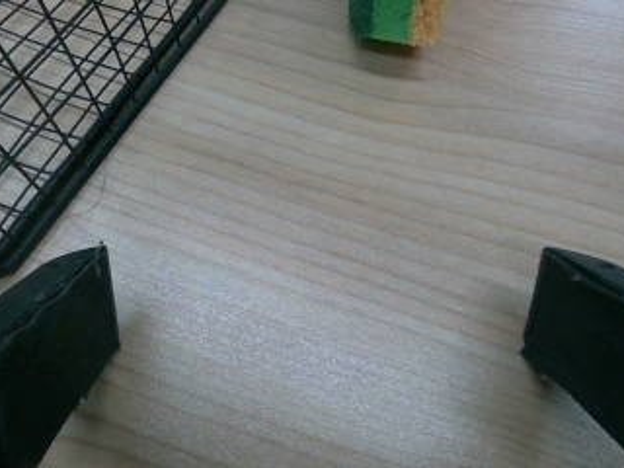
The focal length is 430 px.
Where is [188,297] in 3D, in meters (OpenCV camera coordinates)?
(-0.029, 0.015, 0.097)

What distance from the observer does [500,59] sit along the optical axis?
0.14 metres

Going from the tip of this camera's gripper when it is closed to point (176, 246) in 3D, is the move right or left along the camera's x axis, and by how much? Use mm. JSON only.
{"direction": "left", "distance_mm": 34}

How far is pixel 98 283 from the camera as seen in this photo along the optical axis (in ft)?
0.24

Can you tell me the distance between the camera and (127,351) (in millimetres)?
91

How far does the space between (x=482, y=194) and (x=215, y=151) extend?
73 mm

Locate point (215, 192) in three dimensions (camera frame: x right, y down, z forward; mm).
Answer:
(-26, -11, 111)

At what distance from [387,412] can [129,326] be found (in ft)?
0.20

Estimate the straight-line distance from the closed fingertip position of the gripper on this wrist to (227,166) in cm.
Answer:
3.5

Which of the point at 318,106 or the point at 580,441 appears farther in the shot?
the point at 318,106

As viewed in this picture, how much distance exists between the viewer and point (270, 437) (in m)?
0.09

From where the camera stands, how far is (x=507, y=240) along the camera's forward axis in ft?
0.36

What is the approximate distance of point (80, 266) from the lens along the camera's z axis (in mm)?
69

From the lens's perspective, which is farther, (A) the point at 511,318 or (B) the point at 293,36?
(B) the point at 293,36

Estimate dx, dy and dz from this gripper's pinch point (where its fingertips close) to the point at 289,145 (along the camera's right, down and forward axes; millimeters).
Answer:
(-7, -31, 7)

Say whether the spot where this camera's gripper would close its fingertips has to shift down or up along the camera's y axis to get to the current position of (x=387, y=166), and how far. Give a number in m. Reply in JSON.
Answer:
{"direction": "up", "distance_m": 0.025}

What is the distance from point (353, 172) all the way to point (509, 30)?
8.2 centimetres

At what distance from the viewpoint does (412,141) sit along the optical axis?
12.2 centimetres

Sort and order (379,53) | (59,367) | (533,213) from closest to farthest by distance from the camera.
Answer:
(59,367), (533,213), (379,53)

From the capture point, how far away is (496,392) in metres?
0.09

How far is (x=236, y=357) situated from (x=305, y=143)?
0.201 feet

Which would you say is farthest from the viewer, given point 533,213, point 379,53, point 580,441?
point 379,53

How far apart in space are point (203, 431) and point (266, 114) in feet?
0.28

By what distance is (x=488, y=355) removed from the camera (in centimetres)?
9.6

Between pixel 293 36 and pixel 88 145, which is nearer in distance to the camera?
pixel 88 145

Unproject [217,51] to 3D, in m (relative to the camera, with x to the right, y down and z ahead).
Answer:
(-0.031, -0.059, 0.135)

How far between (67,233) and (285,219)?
0.183ft
